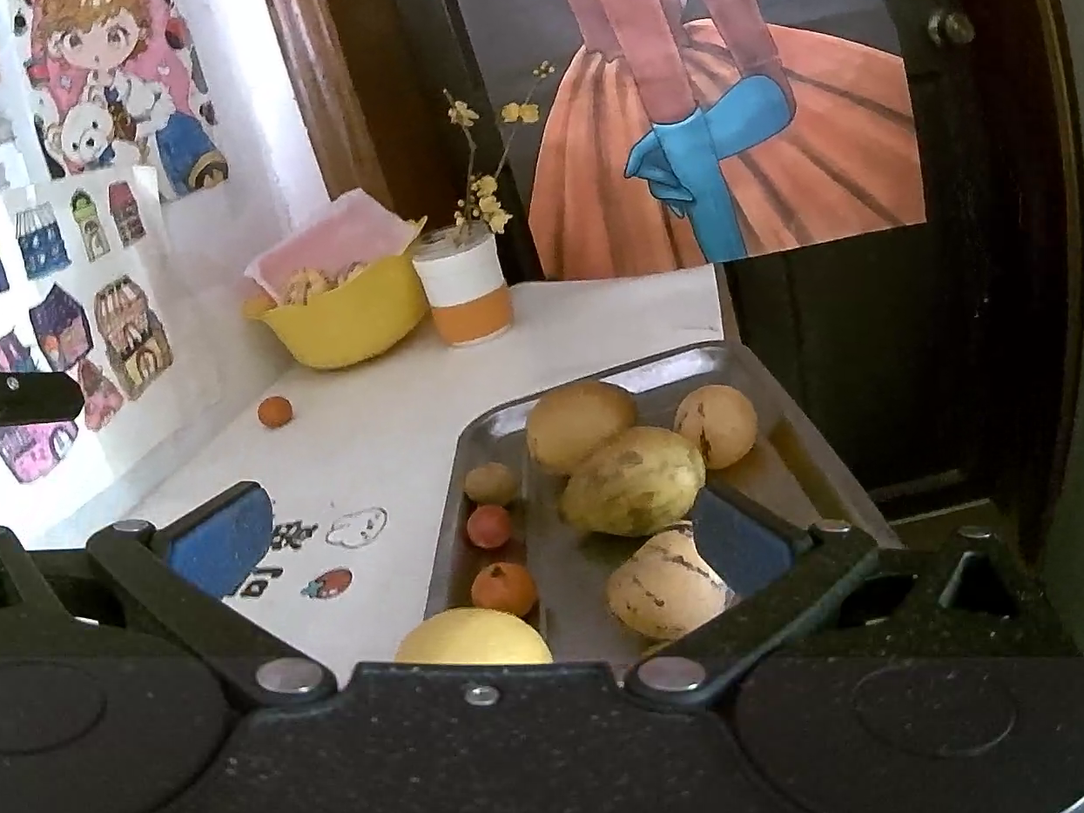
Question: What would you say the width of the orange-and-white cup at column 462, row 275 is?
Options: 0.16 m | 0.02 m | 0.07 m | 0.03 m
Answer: 0.07 m

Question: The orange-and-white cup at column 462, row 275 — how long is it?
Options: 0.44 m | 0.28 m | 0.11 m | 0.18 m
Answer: 0.11 m

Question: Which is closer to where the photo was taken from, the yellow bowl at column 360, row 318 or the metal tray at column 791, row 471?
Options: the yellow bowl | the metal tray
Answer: the metal tray

